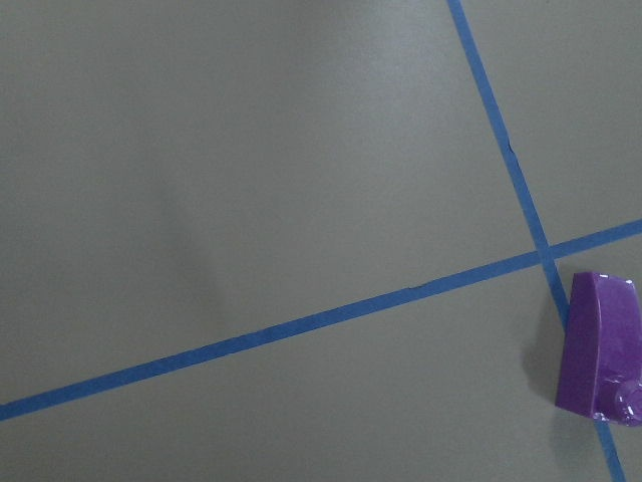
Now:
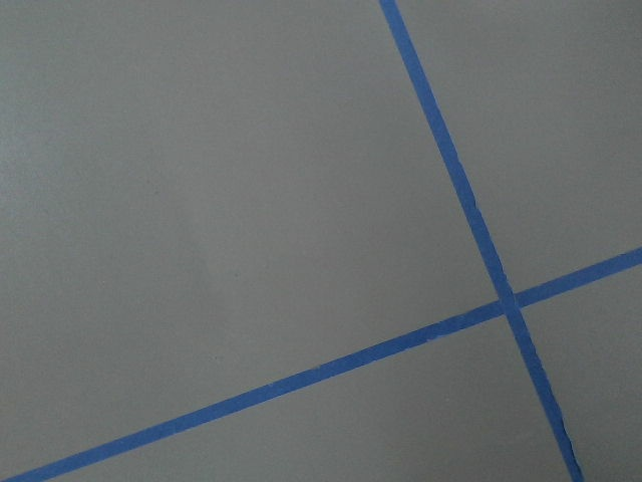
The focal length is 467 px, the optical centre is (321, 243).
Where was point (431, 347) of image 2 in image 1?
out of view
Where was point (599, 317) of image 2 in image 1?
[70, 439]
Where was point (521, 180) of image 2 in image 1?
[17, 294]
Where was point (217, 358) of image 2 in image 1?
out of view
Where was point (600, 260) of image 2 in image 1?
[80, 381]
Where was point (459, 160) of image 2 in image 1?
out of view
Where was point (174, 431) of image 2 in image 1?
out of view
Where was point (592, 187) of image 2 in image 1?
[85, 308]
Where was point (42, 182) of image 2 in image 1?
out of view
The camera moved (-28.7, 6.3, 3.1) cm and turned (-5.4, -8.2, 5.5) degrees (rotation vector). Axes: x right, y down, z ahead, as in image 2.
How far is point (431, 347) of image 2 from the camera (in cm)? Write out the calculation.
Match in image 1: out of view, so can't triangulate
Depth ~ 31.1 cm
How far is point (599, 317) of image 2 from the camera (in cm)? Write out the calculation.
Match in image 1: (70, 439)
Lens distortion: small
Corrected for the turn = (70, 439) rotated by (5.4, 8.2, -5.5) degrees = (173, 397)
Disparity in x = 173 - 599 = -426 px
Pixels from centre = 173 - 321 = -148 px
Depth = (focal length * move right - pixels from centre * move ahead) / disparity = (467 * (-28.7) - (-148) * 3.1) / (-426) = (-13402.9 - (-458.8)) / (-426) = -12944.1 / (-426) = 30.4 cm
